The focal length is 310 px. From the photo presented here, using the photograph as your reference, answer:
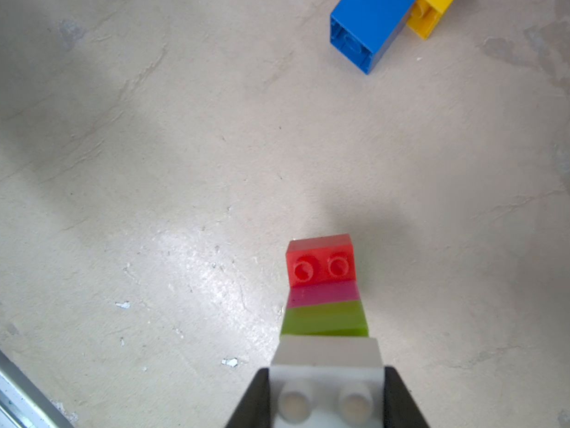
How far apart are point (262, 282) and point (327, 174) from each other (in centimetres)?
8.0

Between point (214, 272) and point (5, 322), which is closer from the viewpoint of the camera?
point (214, 272)

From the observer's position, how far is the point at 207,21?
20.9cm

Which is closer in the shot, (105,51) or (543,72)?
(543,72)

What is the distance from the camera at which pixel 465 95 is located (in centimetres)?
18.8

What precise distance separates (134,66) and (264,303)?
0.167 meters

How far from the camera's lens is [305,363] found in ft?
0.270

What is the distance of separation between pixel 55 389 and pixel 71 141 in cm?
15.7

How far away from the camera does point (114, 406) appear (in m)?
0.232

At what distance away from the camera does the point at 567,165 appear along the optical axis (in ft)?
0.592

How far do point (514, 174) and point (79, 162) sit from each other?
0.287 metres

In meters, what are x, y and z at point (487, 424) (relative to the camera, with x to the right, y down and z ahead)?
(0.140, 0.135, 0.197)

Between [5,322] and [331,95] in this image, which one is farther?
[5,322]

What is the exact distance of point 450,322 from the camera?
0.646 feet

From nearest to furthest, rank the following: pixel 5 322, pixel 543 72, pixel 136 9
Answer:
pixel 543 72
pixel 136 9
pixel 5 322

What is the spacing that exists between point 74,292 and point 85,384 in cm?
5.9

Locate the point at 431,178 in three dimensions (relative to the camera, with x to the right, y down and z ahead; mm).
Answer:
(97, -22, 194)

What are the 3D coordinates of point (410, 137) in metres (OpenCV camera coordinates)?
(0.083, -0.047, 0.194)

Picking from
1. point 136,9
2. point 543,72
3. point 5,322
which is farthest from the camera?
point 5,322

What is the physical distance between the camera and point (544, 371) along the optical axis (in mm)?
189

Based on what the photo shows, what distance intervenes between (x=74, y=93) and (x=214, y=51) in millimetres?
94

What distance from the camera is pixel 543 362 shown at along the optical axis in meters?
0.189

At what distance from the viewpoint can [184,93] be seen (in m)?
0.214
